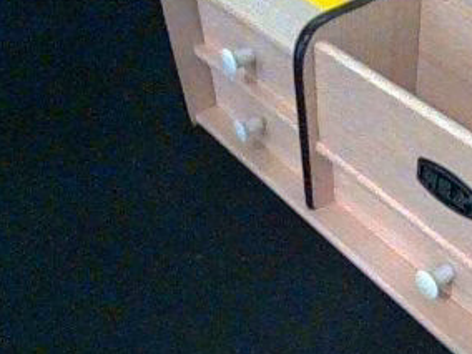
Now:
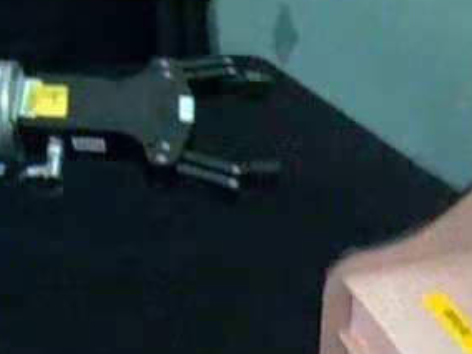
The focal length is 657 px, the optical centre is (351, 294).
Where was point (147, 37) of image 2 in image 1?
out of view
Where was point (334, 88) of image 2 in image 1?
out of view
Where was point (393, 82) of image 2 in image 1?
out of view
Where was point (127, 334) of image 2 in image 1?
out of view
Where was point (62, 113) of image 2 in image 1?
out of view
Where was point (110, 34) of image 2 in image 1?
out of view
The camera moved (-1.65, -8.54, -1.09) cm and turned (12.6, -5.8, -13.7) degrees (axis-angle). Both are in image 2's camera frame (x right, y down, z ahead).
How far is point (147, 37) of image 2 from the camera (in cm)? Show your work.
Match in image 1: out of view, so can't triangulate
Depth ≈ 95.4 cm
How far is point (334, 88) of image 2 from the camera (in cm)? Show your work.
Match in image 1: out of view, so can't triangulate
Depth ≈ 77.2 cm
